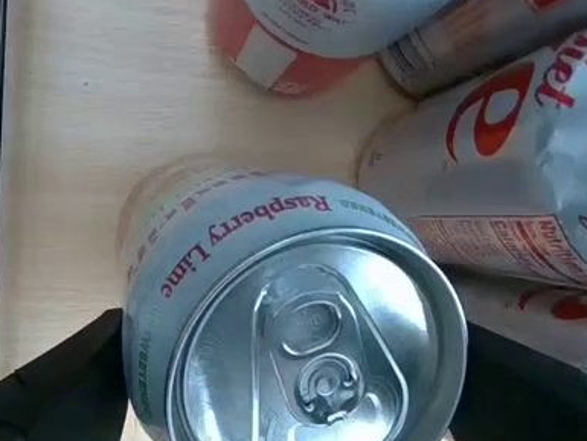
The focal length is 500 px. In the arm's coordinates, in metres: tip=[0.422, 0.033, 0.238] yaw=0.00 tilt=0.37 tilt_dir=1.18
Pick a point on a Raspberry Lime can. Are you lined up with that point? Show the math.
Raspberry Lime can: pixel (291, 345)
Where the gripper would land: (293, 329)
Gap right in the image ≈ -0.007 m
Gap up in the image ≈ 0.003 m
Image right, in the arm's axes = (cos(yaw), sin(yaw)) = (cos(0.00), sin(0.00)) = (1.000, 0.000)
Image up, in the arm's axes = (-sin(yaw), cos(yaw)) = (0.000, 1.000)
Move = gap right × image right + gap up × image up = -0.007 × (1.000, 0.000) + 0.003 × (0.000, 1.000) = (-0.007, 0.003) m
Target = tip + move = (0.422, 0.033) + (-0.007, 0.003) = (0.415, 0.036) m
Length of the move = √((-0.007)² + 0.003²) = 0.008 m
Lined up (within 0.02 m)? 0.008 < 0.02, so yes
